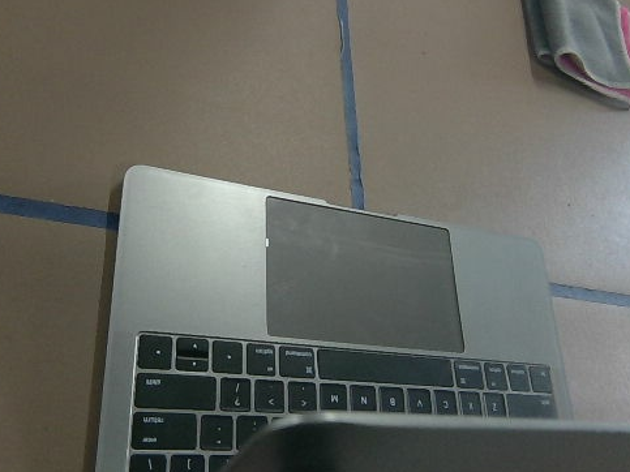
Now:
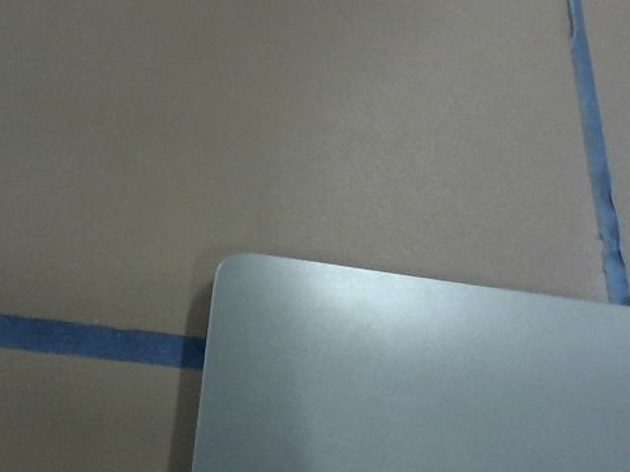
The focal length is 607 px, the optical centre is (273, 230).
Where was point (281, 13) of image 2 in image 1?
[159, 24]
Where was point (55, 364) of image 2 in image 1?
[29, 223]
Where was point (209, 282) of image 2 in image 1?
[120, 181]
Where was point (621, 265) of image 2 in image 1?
[360, 186]
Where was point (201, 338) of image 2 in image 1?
[116, 212]
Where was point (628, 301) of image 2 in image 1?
[362, 206]
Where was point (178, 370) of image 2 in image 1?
[104, 230]
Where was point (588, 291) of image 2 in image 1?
[341, 198]
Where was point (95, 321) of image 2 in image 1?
[52, 200]
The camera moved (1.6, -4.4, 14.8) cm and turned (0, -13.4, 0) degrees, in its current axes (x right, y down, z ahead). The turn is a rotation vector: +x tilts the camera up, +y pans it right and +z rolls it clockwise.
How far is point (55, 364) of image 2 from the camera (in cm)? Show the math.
Match in image 1: (29, 223)
Lens distortion: small
Corrected for the turn = (29, 223) rotated by (0, 13.4, 0) degrees = (182, 223)
Parallax in y = 223 - 364 = -141 px
Pixels from centre = 223 - 230 = -7 px
Depth = (focal length * move down - pixels from centre * move ahead) / parallax = (607 * (-4.4) - (-7) * 14.8) / (-141) = (-2670.8 - (-103.6)) / (-141) = -2567.2 / (-141) = 18.2 cm
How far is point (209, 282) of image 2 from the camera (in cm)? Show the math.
Match in image 1: (120, 181)
Lens distortion: small
Corrected for the turn = (120, 181) rotated by (0, 13.4, 0) degrees = (265, 182)
Parallax in y = 182 - 282 = -100 px
Pixels from centre = 182 - 230 = -48 px
Depth = (focal length * move down - pixels from centre * move ahead) / parallax = (607 * (-4.4) - (-48) * 14.8) / (-100) = (-2670.8 - (-710.4)) / (-100) = -1960.4 / (-100) = 19.6 cm
